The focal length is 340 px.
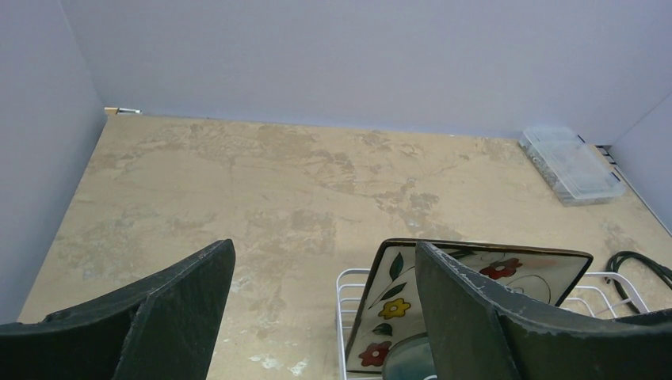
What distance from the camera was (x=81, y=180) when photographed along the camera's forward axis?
1.729 ft

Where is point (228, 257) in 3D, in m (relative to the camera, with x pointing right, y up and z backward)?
(-0.046, -0.027, -0.140)

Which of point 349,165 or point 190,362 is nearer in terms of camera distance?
point 190,362

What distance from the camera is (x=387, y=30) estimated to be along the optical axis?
23.09 inches

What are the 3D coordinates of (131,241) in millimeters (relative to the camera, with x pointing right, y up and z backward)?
(-296, -71, -482)

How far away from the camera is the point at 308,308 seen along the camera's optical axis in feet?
1.541

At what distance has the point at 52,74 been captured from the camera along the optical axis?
487mm

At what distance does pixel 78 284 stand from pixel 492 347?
20.53 inches

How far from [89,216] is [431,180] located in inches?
22.66

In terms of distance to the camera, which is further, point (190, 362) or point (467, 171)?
point (467, 171)

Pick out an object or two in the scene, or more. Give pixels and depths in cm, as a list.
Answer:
- tabletop (278, 182): 59.8 cm

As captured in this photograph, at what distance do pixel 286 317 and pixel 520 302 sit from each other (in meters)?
0.417

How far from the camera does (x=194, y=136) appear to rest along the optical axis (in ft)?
2.065

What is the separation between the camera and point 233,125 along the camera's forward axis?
0.664m

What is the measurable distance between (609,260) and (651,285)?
0.076 meters

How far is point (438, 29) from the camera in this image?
1.957ft

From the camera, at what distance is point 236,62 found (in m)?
0.601

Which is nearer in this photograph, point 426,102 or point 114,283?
point 114,283
